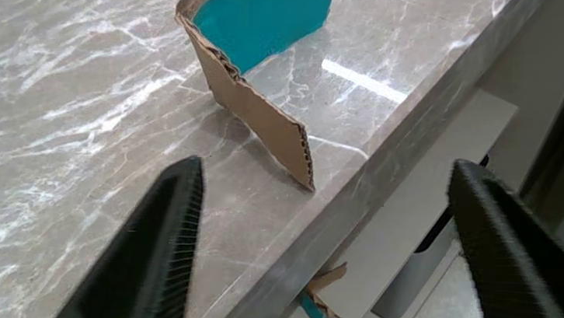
Input: From the scrap seen at (259, 52), how far is pixel (71, 40)?
Output: The distance of the scrap seen at (259, 52) from pixel (71, 40) is about 9.8 centimeters.
Input: In this picture, how far from the camera is pixel (198, 79)?
Output: Along the camera's viewing axis, pixel (198, 79) is 21.5 centimeters out.
